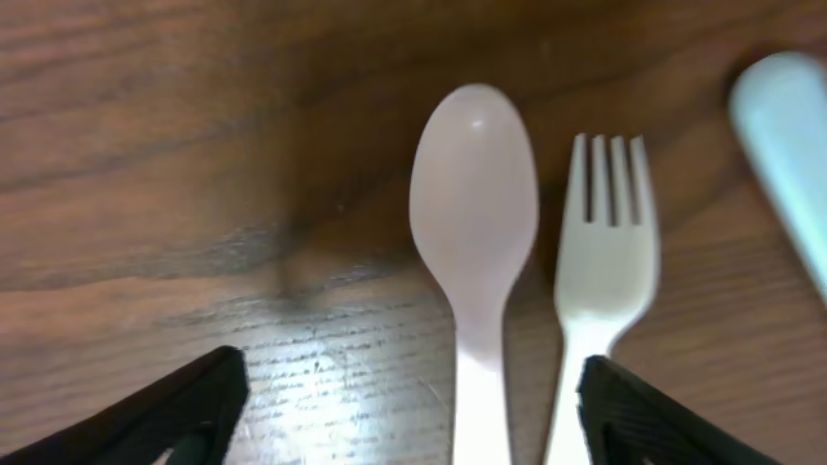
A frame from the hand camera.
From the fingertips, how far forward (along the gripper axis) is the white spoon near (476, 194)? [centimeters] 3.5
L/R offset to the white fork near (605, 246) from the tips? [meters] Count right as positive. 0.052
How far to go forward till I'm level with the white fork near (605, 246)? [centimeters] 2.9
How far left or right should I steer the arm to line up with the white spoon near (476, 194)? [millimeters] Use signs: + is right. 18
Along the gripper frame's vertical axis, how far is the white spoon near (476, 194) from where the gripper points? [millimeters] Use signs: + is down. -33
